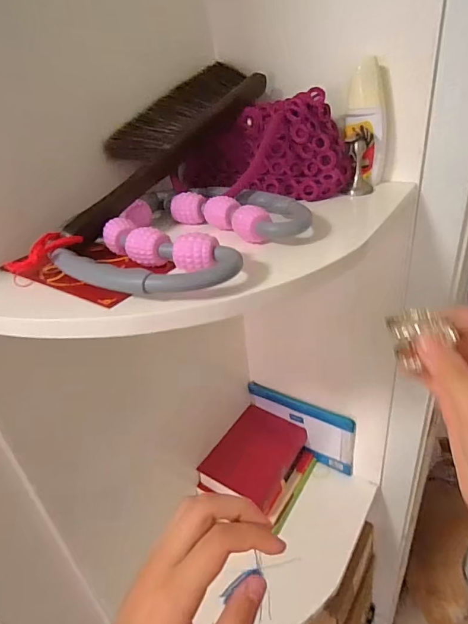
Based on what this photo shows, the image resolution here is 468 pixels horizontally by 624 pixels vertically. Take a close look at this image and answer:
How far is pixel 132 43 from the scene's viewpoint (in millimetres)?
571

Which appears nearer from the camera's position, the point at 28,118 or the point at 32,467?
the point at 28,118

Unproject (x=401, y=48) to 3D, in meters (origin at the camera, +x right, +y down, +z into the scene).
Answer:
(0.206, -0.323, 0.483)

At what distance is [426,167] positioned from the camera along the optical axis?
0.52 metres

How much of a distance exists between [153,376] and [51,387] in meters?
0.23

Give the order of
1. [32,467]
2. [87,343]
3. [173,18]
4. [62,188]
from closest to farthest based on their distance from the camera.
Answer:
[62,188], [173,18], [32,467], [87,343]

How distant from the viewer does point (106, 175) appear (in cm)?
58.6

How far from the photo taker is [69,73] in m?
0.52

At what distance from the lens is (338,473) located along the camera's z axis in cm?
91.0

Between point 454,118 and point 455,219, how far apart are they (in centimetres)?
12.8

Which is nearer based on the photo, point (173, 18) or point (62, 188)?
point (62, 188)

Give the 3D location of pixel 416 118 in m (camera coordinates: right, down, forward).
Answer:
(0.235, -0.251, 0.510)

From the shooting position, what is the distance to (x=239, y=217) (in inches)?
15.87

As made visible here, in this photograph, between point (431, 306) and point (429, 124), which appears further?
point (431, 306)

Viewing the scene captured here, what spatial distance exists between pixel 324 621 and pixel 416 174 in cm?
112.4

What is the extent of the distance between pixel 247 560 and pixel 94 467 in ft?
1.25

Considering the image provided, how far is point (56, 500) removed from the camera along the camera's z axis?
0.85 meters

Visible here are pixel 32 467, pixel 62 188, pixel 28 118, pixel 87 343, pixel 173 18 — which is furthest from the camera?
pixel 87 343

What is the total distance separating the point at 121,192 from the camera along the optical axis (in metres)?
0.43

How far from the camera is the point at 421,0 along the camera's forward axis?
0.45 m

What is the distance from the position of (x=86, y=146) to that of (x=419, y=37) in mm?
441

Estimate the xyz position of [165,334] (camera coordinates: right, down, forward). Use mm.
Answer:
(-175, 57, 1040)

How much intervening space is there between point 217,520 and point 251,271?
0.716 ft
